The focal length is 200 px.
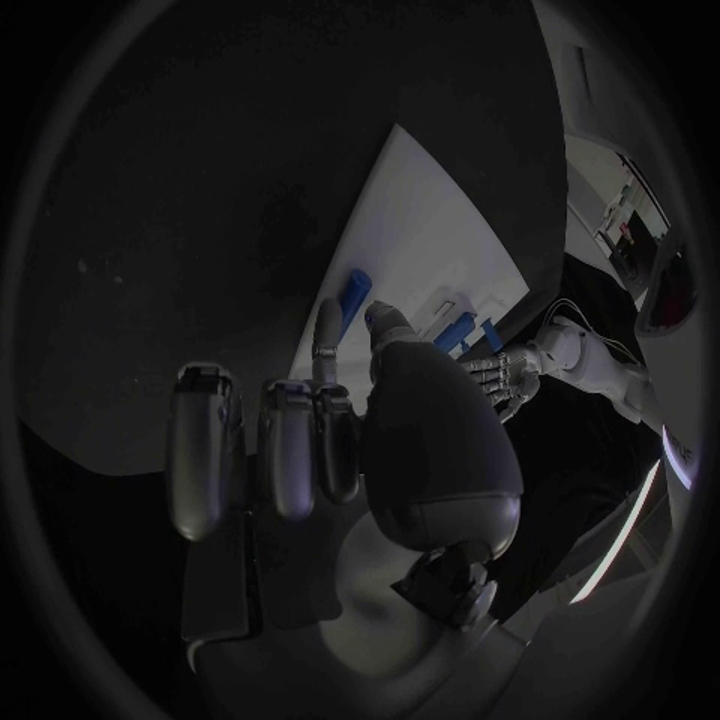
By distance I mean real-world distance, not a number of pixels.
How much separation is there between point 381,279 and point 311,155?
0.086 m

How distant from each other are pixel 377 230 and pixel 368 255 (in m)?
0.015

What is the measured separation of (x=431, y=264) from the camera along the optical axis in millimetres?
150

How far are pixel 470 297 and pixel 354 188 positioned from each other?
19.0 cm

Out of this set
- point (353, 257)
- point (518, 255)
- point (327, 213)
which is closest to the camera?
point (327, 213)

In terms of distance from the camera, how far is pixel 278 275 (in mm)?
111

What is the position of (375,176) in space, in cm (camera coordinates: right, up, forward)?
(1.1, 7.3, 8.5)

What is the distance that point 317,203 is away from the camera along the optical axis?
0.089 metres

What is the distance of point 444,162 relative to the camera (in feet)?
0.287

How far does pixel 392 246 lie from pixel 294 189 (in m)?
0.068

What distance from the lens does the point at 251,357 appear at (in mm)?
154

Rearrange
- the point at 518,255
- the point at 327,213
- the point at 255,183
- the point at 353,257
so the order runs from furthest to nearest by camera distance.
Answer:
the point at 518,255 → the point at 353,257 → the point at 327,213 → the point at 255,183

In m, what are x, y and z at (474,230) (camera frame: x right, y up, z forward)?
(0.099, 0.084, 0.135)

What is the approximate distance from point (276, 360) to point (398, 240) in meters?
0.126

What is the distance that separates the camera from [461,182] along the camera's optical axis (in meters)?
0.099

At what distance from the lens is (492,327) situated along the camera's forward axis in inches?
10.98

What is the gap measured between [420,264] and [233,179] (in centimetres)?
13.1

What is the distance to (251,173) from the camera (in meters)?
0.066

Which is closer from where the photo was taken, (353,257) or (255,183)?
(255,183)

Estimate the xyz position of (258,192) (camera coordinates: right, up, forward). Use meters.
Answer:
(-0.043, 0.060, 0.073)

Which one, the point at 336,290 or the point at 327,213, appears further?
the point at 336,290

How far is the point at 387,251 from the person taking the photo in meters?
0.125
